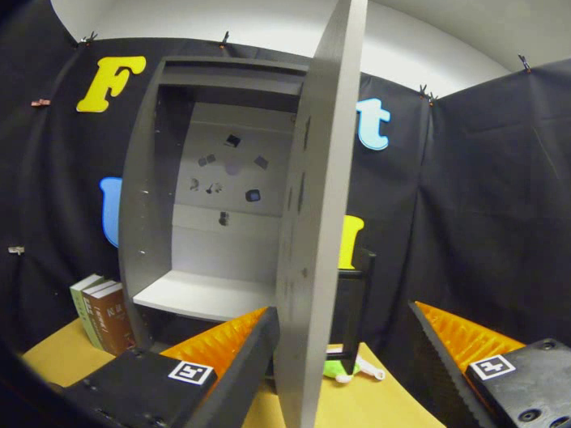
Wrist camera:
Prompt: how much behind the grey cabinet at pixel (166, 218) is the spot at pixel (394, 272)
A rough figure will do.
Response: 658 mm

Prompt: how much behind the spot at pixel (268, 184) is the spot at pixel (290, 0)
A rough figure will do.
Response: 346 mm

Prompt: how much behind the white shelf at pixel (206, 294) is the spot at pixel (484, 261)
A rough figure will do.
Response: 187 mm

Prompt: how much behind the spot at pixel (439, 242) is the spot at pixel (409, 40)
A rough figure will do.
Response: 239 mm

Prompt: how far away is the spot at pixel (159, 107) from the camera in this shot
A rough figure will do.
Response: 559 mm

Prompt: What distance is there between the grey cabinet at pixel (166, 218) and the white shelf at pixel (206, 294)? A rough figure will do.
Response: 269 mm

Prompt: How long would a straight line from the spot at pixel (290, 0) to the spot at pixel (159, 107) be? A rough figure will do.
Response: 1376 mm

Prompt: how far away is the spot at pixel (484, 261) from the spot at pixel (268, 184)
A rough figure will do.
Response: 907 mm

